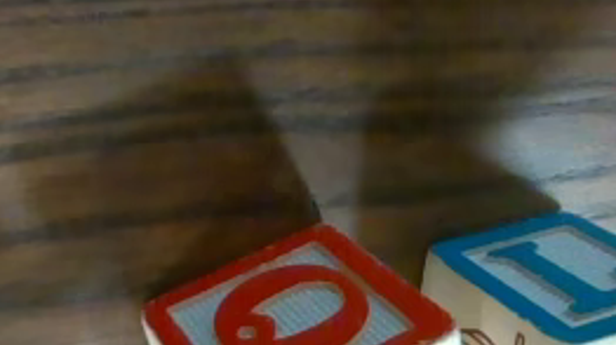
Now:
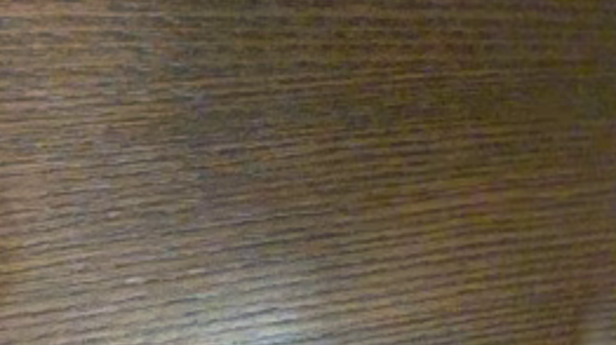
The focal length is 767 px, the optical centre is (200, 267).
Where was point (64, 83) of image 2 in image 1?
out of view
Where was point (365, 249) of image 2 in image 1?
out of view
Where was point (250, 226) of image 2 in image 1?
out of view
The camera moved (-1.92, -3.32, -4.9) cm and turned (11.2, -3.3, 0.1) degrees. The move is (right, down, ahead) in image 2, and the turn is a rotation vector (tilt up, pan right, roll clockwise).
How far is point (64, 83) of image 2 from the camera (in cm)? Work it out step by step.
In image 1: out of view, so can't triangulate
Estimated depth ≈ 11.0 cm
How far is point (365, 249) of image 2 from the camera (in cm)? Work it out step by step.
In image 1: out of view, so can't triangulate
Estimated depth ≈ 13.6 cm
